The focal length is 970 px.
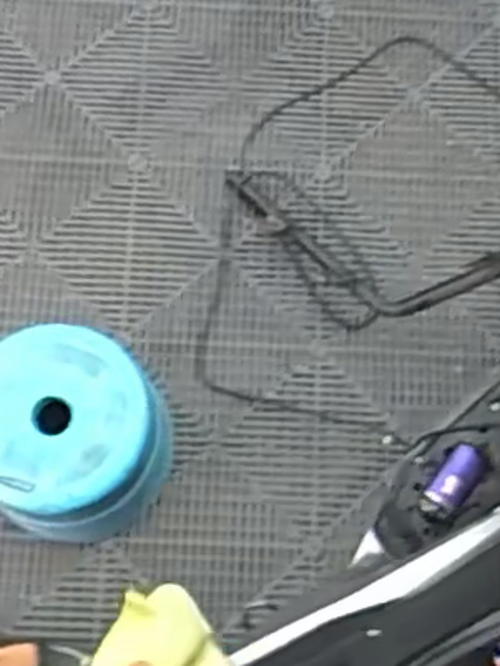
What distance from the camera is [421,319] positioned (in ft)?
4.61

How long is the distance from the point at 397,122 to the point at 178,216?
37.8cm

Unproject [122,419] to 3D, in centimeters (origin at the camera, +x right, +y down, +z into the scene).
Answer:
(-15.0, 10.2, 114.6)

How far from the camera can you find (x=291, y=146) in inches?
59.19

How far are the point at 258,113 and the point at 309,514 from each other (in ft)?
2.06

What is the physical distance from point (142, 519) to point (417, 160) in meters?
0.69

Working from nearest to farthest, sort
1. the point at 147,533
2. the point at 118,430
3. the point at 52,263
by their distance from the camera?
the point at 118,430 < the point at 147,533 < the point at 52,263

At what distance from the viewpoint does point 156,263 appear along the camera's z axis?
1451mm

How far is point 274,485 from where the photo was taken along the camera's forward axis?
4.405ft

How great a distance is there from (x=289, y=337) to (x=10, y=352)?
405 millimetres

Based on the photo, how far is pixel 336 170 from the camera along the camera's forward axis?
1.50 m

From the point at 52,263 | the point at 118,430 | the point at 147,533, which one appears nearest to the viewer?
the point at 118,430

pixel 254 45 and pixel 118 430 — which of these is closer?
pixel 118 430

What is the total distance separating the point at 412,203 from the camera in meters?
1.48

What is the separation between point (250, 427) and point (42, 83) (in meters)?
0.64

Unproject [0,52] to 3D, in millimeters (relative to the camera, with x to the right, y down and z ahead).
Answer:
(-393, -443, 1572)

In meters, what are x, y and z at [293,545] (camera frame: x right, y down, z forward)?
(0.059, 0.288, 1.307)

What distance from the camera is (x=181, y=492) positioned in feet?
4.37

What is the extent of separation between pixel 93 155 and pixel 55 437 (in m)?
0.52

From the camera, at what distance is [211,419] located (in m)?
1.38

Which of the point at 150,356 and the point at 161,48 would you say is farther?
the point at 161,48

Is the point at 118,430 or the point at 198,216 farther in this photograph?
the point at 198,216

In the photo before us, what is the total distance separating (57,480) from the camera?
1.13 meters
